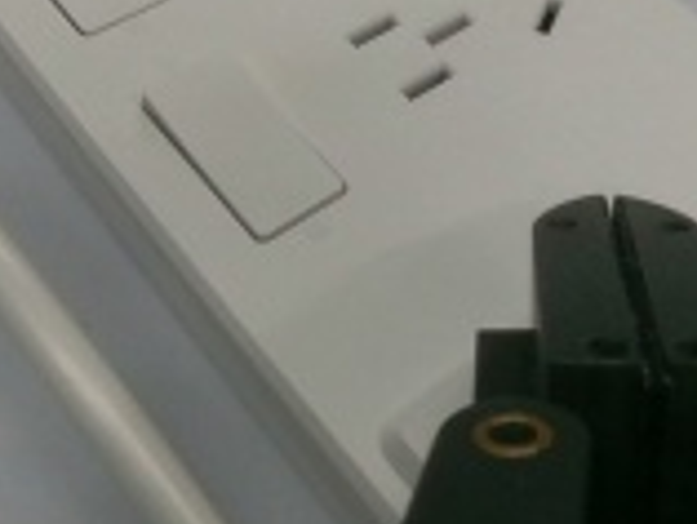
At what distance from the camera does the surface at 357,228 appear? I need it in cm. The depth is 12.3 cm.
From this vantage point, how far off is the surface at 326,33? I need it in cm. Around 14.1 cm.
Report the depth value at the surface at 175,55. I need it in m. The depth is 0.140 m.
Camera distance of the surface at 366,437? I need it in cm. The depth is 10.8 cm.
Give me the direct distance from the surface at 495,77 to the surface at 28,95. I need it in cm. The distance is about 6.7 cm.
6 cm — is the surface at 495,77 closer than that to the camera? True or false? false
